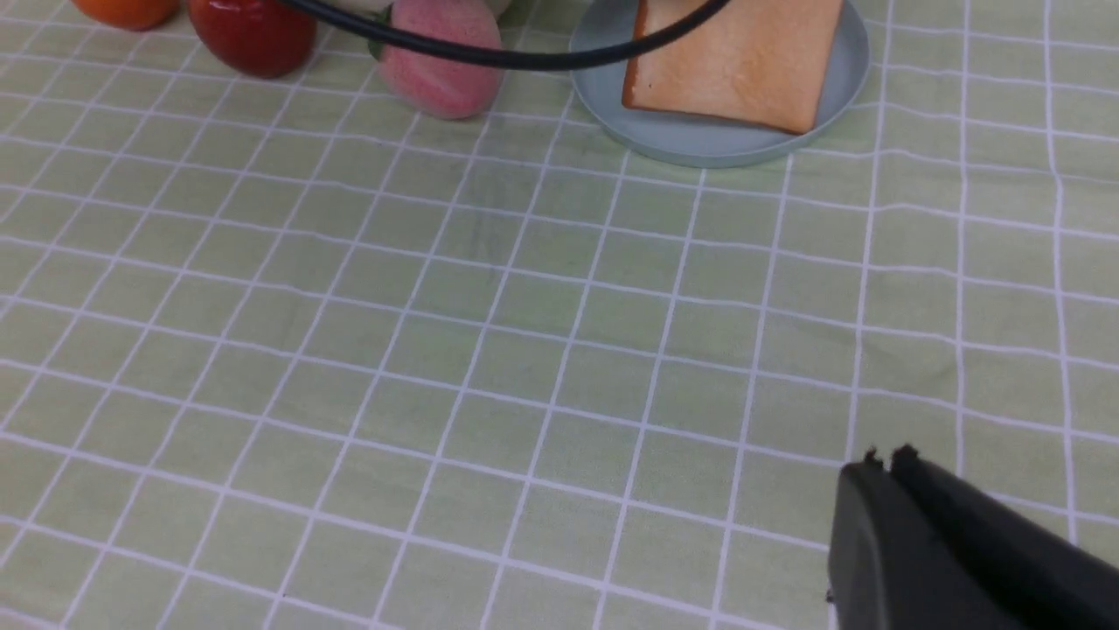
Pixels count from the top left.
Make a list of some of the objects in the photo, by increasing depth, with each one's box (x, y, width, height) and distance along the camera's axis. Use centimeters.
1. bread slice: [622, 0, 221, 135]; 46.6 cm
2. gray plate: [570, 0, 301, 168]; 47.9 cm
3. pink peach: [379, 0, 123, 119]; 47.9 cm
4. red apple: [188, 0, 129, 79]; 51.5 cm

